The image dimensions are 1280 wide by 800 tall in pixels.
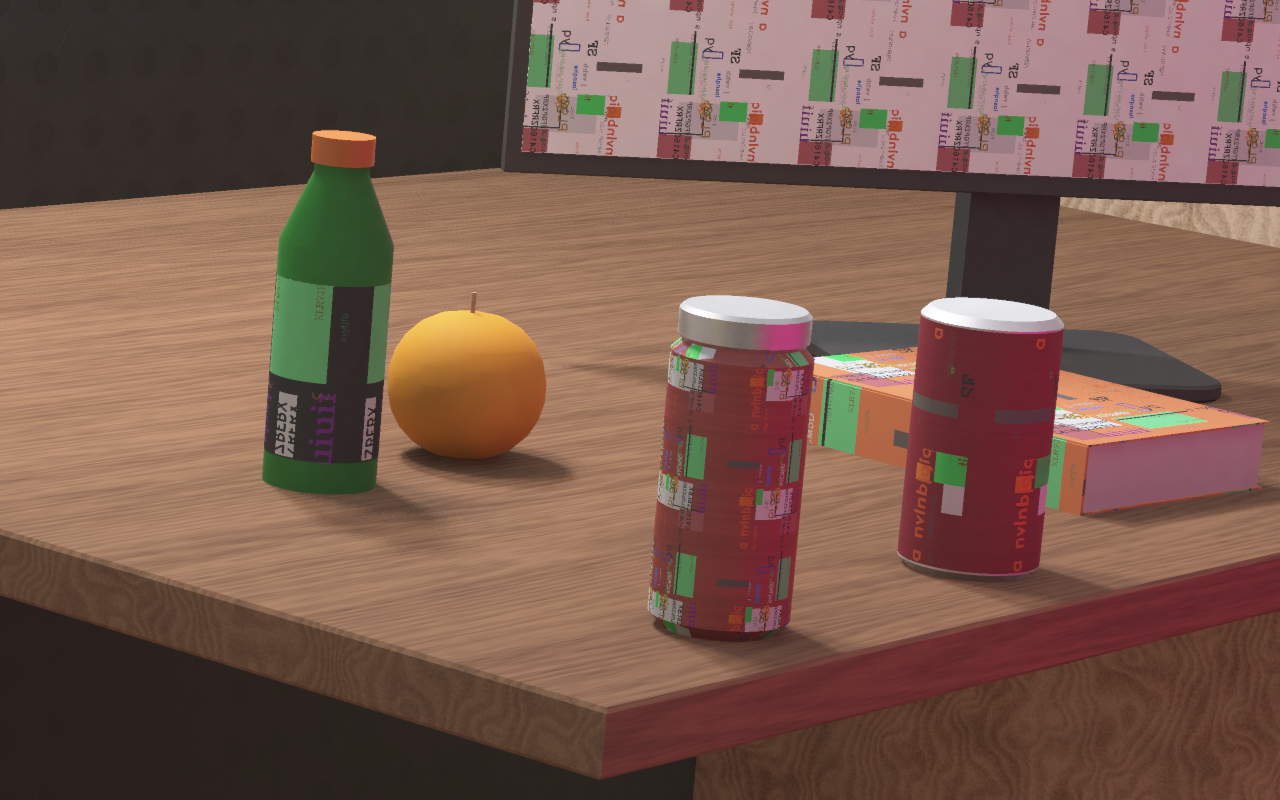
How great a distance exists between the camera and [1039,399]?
2.069 m

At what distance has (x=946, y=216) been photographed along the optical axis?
3210mm

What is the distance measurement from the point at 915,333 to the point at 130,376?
51.3cm

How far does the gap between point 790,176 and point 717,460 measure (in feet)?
2.218

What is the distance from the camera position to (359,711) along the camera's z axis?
10.660 ft

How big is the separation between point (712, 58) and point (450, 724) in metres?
0.764

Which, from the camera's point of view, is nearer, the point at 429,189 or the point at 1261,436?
the point at 1261,436

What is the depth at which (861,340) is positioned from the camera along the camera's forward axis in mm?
2624

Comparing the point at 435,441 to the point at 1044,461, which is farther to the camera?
the point at 435,441

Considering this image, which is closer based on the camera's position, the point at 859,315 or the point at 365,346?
the point at 365,346

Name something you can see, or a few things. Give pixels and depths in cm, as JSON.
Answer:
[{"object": "monitor", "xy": [920, 121], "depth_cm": 257.8}, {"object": "jar", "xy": [731, 468], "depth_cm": 190.7}]

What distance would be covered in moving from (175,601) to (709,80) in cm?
68.9

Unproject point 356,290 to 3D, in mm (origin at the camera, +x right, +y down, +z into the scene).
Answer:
(-133, -51, 2128)

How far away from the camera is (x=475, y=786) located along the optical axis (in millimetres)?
3368

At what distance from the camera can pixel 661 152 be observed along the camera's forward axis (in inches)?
100.00

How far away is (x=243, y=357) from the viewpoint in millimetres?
2464

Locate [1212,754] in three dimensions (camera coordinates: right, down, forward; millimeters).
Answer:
(413, 256, 3274)

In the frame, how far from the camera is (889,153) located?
2.577 metres
